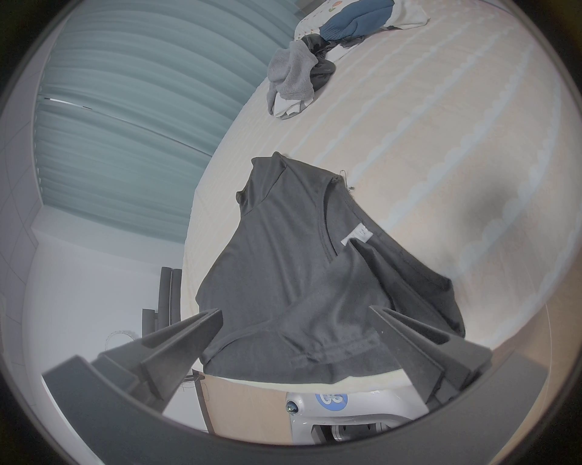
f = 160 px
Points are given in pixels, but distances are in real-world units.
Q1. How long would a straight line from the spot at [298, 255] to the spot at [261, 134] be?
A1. ~0.437 metres.

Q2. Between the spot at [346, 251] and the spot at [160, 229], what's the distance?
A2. ~2.674 metres.

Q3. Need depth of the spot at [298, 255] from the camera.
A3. ~0.219 metres.

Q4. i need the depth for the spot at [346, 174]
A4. ~0.199 metres.

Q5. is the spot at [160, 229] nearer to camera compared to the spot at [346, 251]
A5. No.

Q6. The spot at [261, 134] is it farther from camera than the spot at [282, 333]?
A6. Yes.

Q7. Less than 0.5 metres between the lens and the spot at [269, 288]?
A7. Yes.

